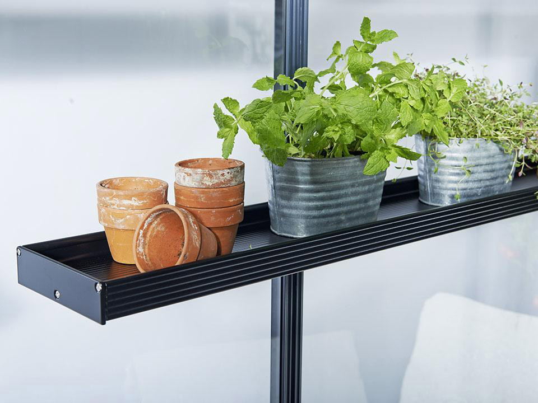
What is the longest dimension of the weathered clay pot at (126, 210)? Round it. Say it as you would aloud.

Nine centimetres

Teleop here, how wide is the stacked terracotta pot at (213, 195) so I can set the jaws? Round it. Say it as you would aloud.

Eight centimetres

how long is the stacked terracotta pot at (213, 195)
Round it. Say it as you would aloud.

Eleven centimetres

